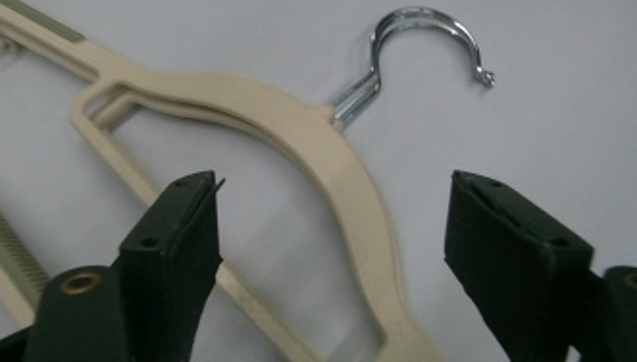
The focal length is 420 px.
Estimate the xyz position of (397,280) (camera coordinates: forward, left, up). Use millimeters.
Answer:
(152, -28, -35)

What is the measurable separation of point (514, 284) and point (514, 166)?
10.8 centimetres

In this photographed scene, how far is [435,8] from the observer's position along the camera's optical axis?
0.21 m

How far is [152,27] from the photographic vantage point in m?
0.20

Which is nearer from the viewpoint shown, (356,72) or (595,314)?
(595,314)

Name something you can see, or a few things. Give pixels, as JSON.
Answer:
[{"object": "hanger", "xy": [333, 164]}]

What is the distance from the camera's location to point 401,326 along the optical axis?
0.15 metres

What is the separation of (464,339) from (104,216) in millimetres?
142

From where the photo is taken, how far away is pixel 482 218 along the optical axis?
0.09m

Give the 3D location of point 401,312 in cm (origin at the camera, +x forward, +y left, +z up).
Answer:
(14.8, -2.9, -4.6)

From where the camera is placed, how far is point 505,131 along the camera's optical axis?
0.596 ft

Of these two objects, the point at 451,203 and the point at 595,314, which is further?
the point at 451,203

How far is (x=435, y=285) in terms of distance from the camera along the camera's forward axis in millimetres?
155

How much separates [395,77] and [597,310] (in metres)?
0.14

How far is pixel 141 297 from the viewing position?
6.8 cm

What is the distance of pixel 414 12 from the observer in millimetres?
206

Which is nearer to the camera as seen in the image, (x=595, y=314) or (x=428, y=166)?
(x=595, y=314)

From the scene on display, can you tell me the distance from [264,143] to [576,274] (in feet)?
0.42
